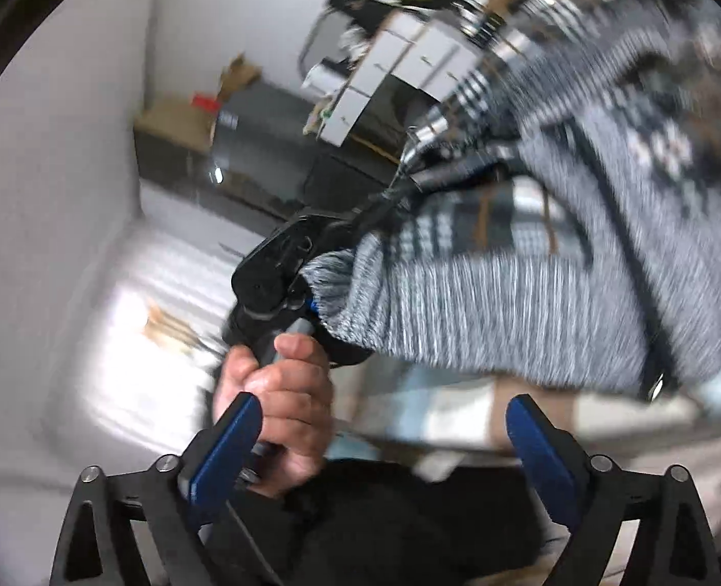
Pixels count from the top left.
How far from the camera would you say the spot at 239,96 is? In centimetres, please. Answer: 180.6
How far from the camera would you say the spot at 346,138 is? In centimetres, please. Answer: 182.4
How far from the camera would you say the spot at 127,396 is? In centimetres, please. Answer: 252.6
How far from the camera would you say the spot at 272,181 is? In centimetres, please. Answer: 227.5
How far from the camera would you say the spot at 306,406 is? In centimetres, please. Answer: 18.4
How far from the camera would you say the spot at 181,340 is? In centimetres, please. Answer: 303.5
